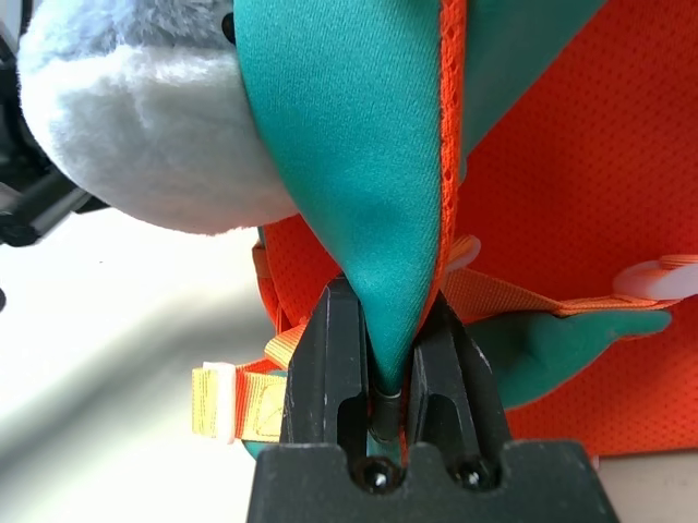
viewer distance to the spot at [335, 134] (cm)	8.7
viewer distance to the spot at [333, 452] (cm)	6.2
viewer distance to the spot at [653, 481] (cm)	16.9
